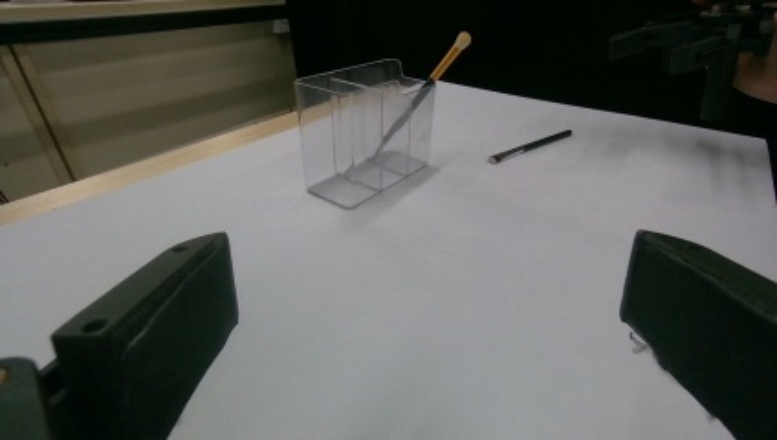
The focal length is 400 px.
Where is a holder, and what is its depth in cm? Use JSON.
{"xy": [367, 129], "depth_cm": 32.1}
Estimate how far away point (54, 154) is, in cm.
121.6
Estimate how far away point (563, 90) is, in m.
0.874
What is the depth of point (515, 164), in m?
0.430
